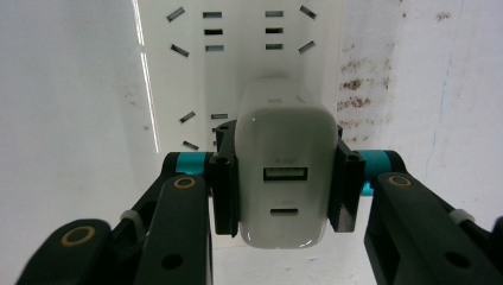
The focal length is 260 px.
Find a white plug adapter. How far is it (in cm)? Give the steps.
Location: (285, 143)
Edges: (239, 162), (332, 162)
Span in the image = 332 - 239 = 93 px
Real span: about 3.1 cm
Depth = focal length * real span / span in the image = 260 * 3.1 / 93 = 8.7 cm
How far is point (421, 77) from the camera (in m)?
0.15
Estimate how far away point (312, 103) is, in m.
0.08
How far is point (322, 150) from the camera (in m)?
0.08
